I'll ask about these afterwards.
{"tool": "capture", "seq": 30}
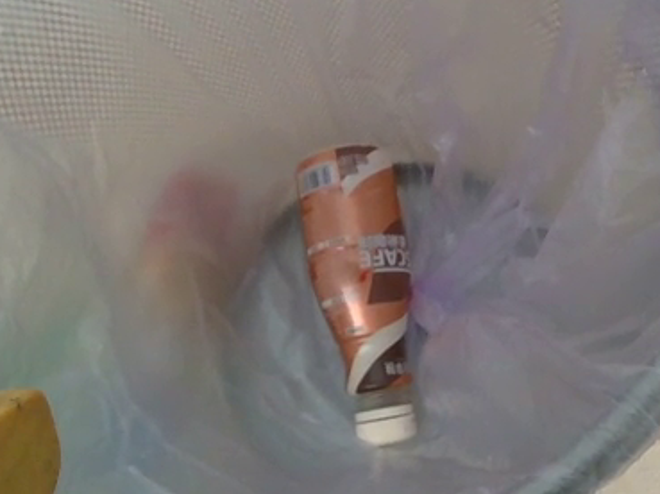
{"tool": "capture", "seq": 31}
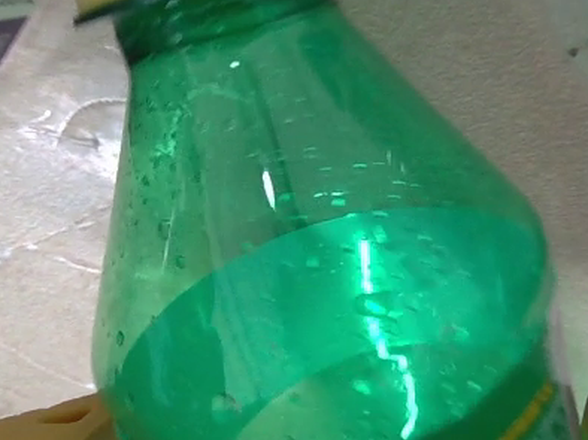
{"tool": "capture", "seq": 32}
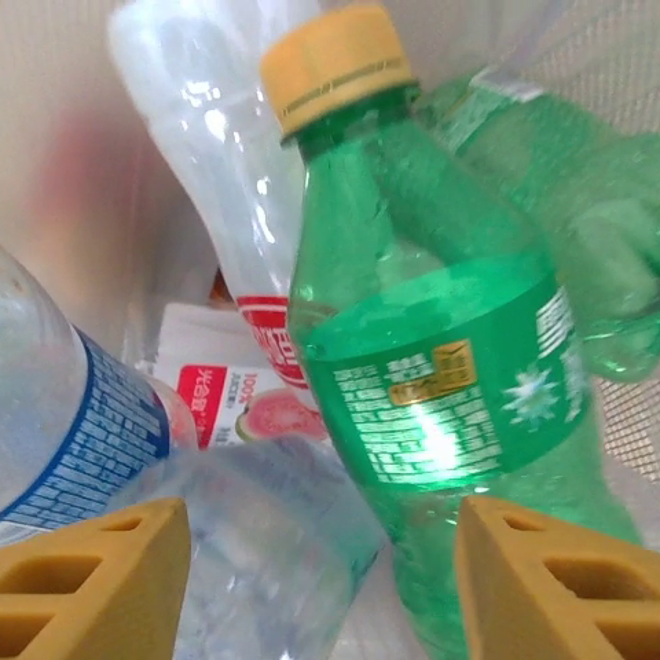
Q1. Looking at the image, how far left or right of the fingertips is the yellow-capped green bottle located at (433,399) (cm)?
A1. right: 2.1 cm

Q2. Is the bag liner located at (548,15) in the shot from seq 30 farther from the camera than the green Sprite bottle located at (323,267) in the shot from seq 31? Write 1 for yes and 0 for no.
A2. 1

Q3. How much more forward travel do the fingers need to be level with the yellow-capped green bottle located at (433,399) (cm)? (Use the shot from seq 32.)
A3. ~1.8 cm

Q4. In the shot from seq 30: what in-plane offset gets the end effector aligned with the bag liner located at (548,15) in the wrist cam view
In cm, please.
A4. right: 5.4 cm, up: 0.4 cm

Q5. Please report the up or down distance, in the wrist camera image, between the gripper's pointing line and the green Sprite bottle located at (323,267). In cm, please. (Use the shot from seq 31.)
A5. up: 3.9 cm

